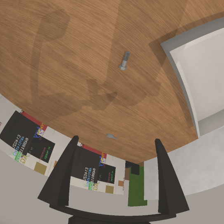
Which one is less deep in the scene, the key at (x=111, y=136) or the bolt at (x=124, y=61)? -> The bolt.
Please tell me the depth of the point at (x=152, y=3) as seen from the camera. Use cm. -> 11.1 cm.
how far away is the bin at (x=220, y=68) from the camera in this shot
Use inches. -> 6.0 in.
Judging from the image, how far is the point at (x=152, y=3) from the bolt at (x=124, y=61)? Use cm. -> 12.4 cm.
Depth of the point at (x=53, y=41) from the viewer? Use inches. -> 7.1 in.
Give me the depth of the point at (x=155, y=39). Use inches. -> 6.2 in.
